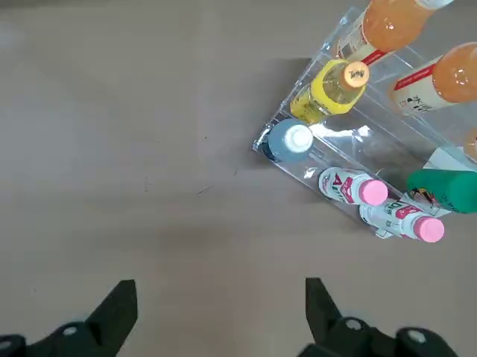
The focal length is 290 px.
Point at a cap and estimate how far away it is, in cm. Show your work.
Position in the image: (373, 191)
Endpoints: (359, 189), (387, 195)
Apparent size = sqrt((387 - 359)**2 + (195 - 189)**2) = 29 px
Actual size ~ 4.1 cm
Distance from the camera = focal length * actual size / apparent size = 290 * 4.1 / 29 = 41.0 cm
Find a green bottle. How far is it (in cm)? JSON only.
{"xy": [449, 190], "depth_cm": 43.0}
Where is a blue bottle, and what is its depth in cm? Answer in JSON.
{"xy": [288, 141], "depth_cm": 40.7}
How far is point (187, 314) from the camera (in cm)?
65.3
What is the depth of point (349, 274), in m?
0.65
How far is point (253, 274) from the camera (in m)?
0.65
